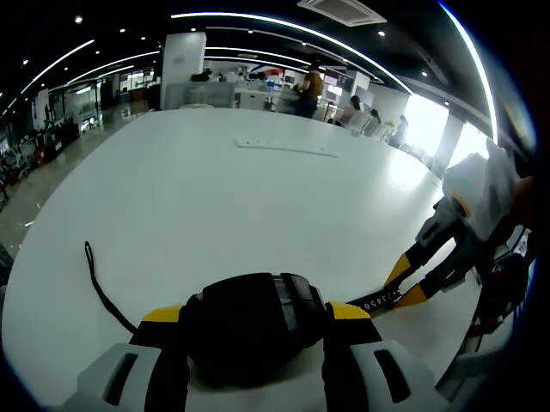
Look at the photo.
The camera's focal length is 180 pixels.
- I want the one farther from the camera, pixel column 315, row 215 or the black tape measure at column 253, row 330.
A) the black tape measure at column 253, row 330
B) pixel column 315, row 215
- B
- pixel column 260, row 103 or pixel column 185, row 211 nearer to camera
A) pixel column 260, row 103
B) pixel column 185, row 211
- B
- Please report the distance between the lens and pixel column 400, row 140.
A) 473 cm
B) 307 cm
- B
